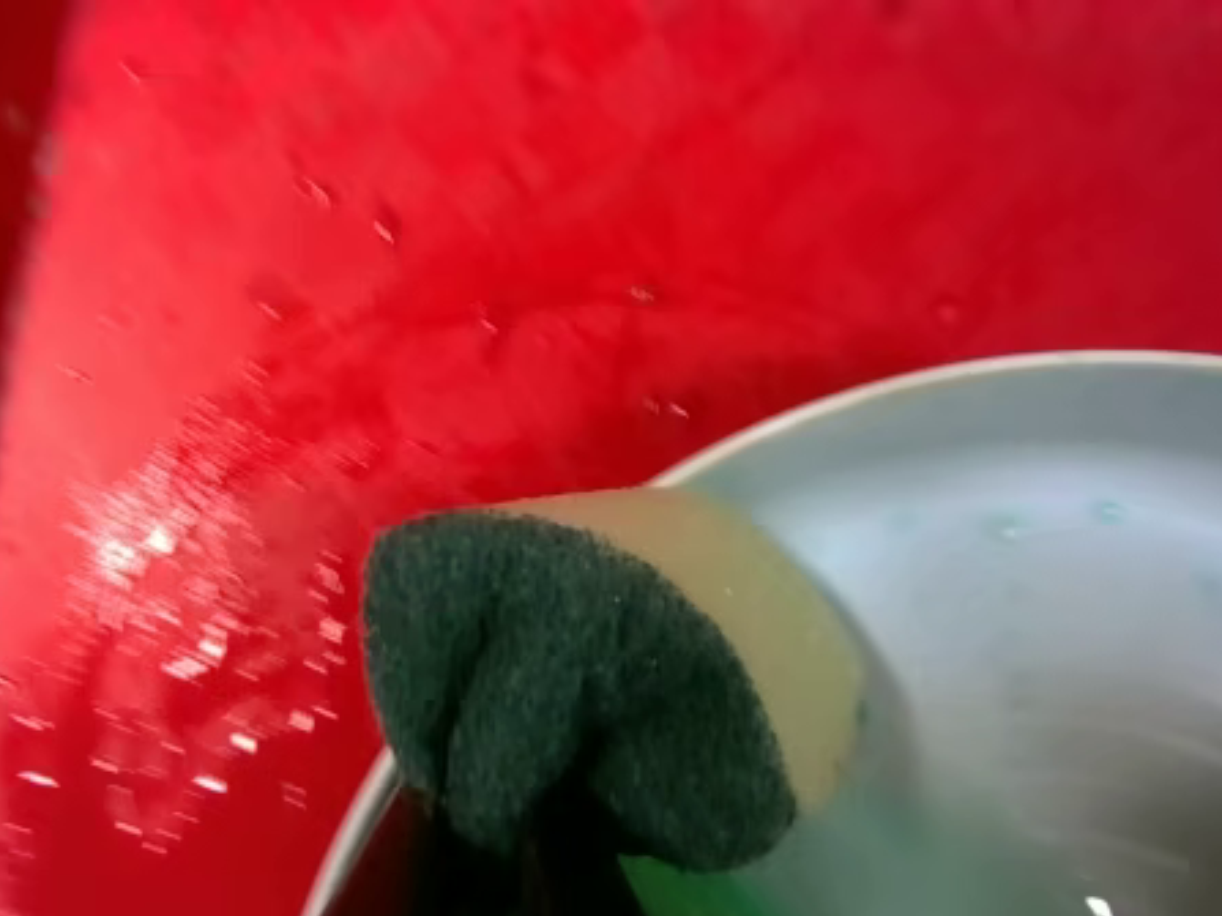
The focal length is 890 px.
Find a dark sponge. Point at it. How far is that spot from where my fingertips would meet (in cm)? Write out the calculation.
Where the fingertips would meet: at (482, 809), depth ≈ 9.5 cm
Dark sponge: at (559, 679), depth ≈ 8.3 cm
Ahead = object depth - fingertip depth = 8.3 - 9.5 = -1.2 cm
Right of the fingertips ≈ 0.7 cm
Down from the fingertips ≈ -1.7 cm
Distance = sqrt(ahead^2 + right^2 + down^2) = sqrt((-1.2)^2 + 0.7^2 + (-1.7)^2) = 2.2 cm
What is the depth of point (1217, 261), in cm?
12.0
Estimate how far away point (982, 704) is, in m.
0.108
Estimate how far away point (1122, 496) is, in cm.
10.7
